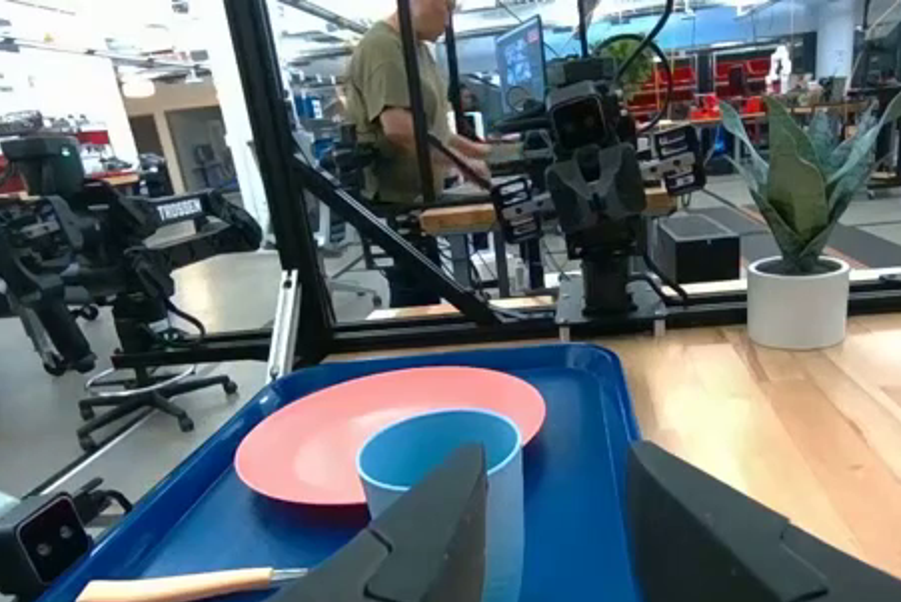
How far left/right must the TCP travel to sit in line with the cup seen at (408, 449)? In centimeters, please. Roughly is fine.
6 to the left
How far past the fingertips, in the pointing direction, is the cup seen at (408, 449)? In centimeters, please. Roughly is fine. Digits only.
21
